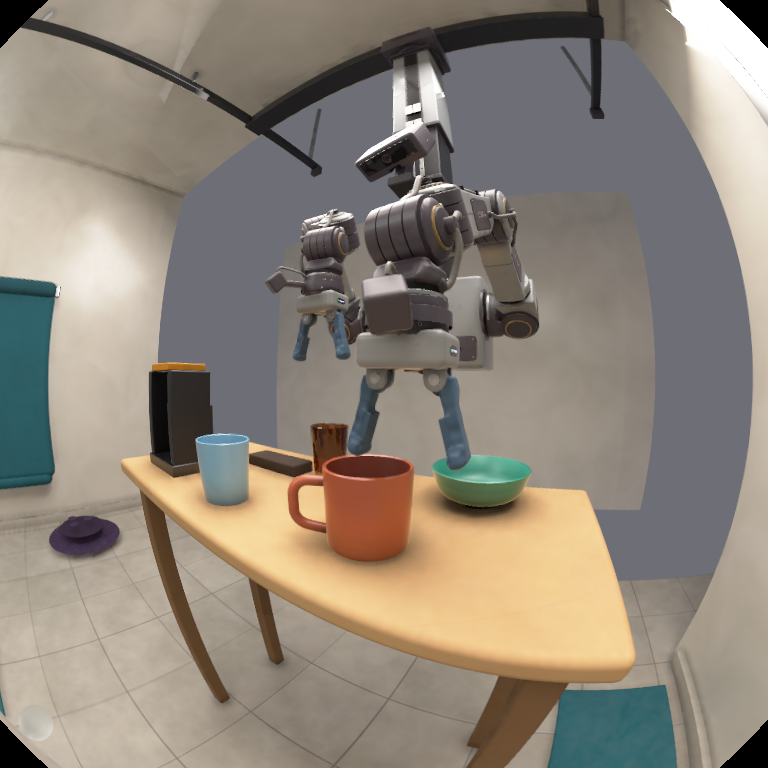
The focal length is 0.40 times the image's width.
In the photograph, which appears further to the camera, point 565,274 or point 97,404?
point 565,274

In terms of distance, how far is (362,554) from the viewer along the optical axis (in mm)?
246

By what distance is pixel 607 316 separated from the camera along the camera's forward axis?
1851mm

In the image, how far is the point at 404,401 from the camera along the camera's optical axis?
8.706 feet

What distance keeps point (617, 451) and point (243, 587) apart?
2554 millimetres

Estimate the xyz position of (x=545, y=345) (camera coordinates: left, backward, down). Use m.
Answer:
(-1.223, -2.096, -0.292)

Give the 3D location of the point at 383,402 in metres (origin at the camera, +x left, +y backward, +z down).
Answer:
(0.004, -2.750, 0.166)

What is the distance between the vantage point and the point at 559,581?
19.2 cm

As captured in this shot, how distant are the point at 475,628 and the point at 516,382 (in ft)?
7.444

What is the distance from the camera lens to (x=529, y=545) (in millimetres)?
262

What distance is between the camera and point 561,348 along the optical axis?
80.20 inches

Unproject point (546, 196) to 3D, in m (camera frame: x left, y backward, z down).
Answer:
(-1.378, -2.013, -1.590)

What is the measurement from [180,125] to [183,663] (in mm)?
2686

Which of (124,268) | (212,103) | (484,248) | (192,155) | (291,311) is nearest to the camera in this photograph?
(484,248)

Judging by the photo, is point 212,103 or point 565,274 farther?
point 565,274

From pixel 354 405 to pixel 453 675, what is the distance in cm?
240.4

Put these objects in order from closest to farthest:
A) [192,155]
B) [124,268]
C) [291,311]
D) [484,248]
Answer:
1. [484,248]
2. [192,155]
3. [124,268]
4. [291,311]

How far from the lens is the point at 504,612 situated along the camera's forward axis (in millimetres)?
168

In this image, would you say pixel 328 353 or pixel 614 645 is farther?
pixel 328 353

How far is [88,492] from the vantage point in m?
1.343

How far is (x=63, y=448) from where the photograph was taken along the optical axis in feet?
3.971

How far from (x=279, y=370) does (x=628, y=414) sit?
11.299ft

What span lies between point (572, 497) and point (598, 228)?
2.495 meters
